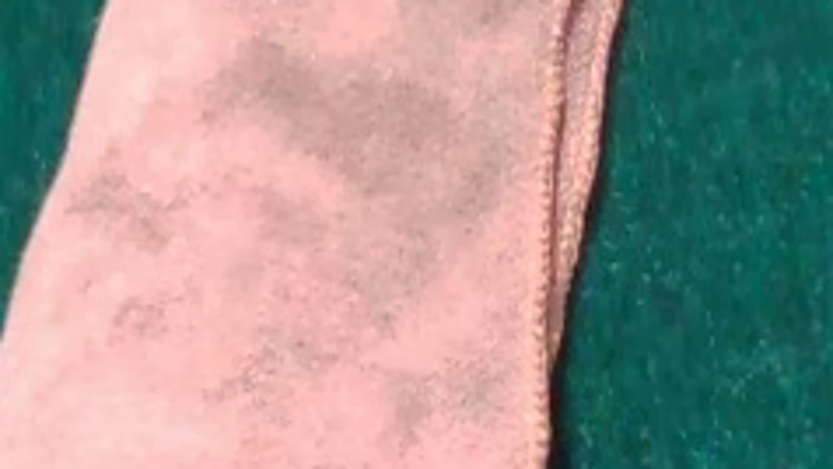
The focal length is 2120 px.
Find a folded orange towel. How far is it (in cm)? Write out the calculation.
Position in the image: (316, 225)
Edges: (61, 160), (573, 275)
Apparent span = sqrt((573 - 61)^2 + (275 - 160)^2) = 525 px
Real span ≈ 9.6 cm
Distance from the camera = focal length * real span / apparent span = 2120 * 9.6 / 525 = 38.8 cm
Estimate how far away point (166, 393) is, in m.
0.348
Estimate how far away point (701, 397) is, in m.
0.388
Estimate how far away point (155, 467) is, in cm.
33.7
